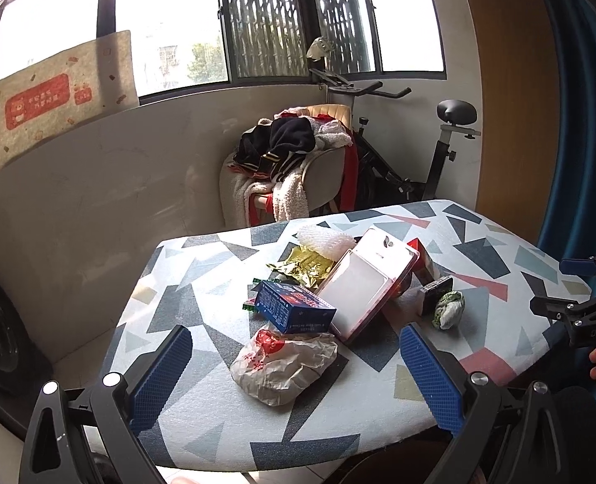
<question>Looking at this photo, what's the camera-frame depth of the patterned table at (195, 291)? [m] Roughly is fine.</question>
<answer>0.47 metres.</answer>
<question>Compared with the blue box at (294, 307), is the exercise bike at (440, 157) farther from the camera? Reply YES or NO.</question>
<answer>YES.</answer>
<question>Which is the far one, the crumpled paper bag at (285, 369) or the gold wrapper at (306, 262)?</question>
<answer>The gold wrapper.</answer>
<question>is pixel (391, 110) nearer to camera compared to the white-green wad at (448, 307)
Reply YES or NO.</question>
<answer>NO.</answer>
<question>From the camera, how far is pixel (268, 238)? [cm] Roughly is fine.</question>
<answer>64 centimetres.</answer>
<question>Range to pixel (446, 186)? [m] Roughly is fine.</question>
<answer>1.30 metres.</answer>
